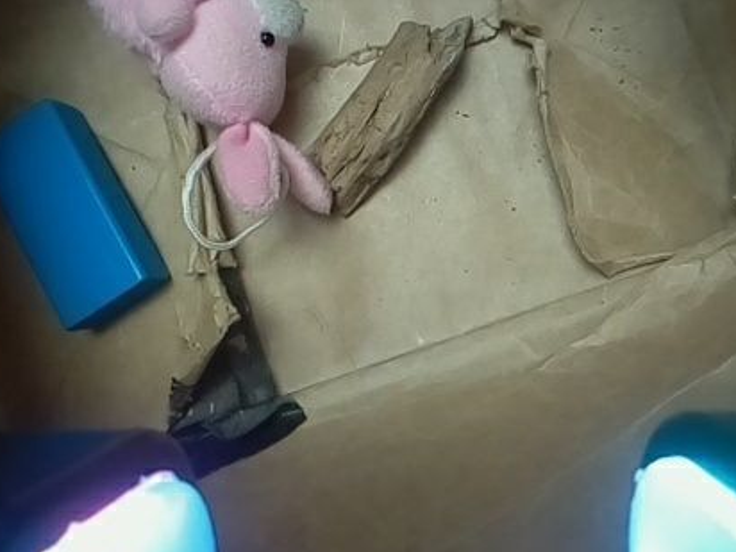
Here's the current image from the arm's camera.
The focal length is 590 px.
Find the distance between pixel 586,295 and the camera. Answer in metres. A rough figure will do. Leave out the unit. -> 0.18
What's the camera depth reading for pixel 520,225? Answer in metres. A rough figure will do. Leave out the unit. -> 0.18
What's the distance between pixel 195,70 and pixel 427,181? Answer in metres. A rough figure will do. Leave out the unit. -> 0.07
